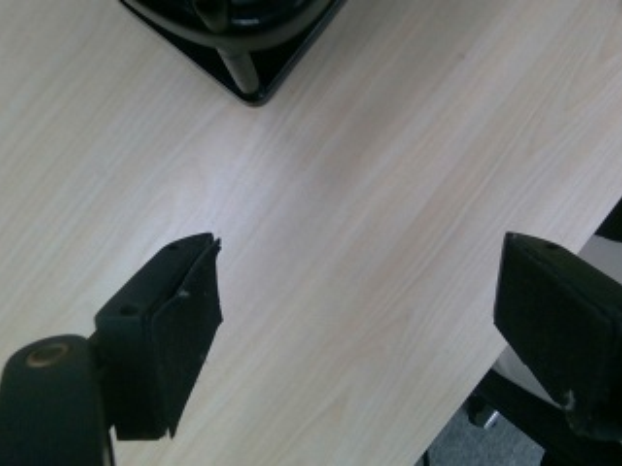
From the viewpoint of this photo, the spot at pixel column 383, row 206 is 29.3 cm away.
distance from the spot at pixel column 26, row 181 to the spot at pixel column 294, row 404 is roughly 24.2 cm
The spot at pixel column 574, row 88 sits 29.0 cm from the camera.
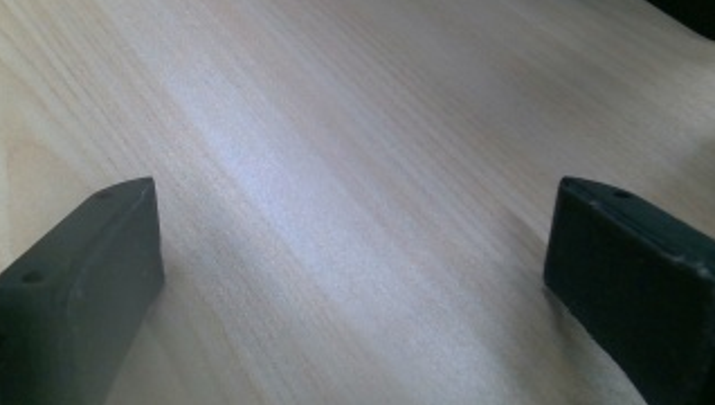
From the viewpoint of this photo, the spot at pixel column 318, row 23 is 13.4 cm away.
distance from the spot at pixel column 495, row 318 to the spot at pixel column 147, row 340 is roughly 6.9 cm
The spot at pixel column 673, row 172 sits 12.0 cm from the camera.
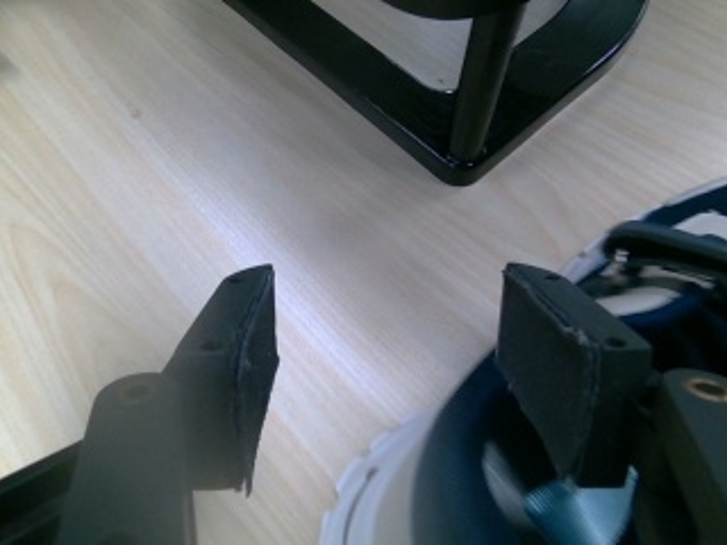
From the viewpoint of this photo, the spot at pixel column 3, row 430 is 18.9 cm away.
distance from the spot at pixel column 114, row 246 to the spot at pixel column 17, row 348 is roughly 5.9 cm
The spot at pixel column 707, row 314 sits 19.0 cm from the camera.
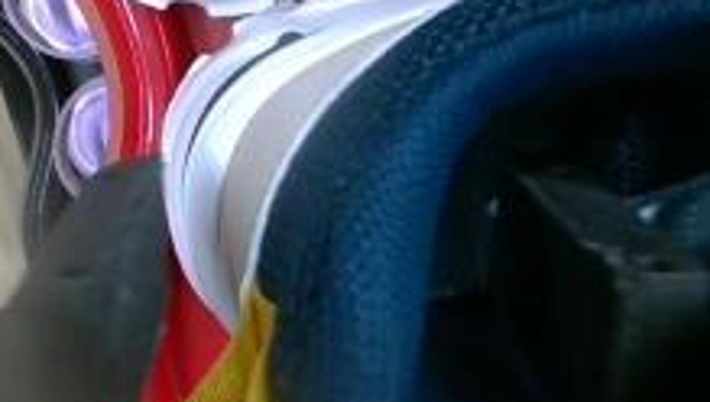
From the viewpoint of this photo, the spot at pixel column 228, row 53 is 13.7 cm away.
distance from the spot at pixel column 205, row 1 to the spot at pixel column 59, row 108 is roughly 22.4 cm
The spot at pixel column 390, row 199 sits 7.4 cm from the camera.
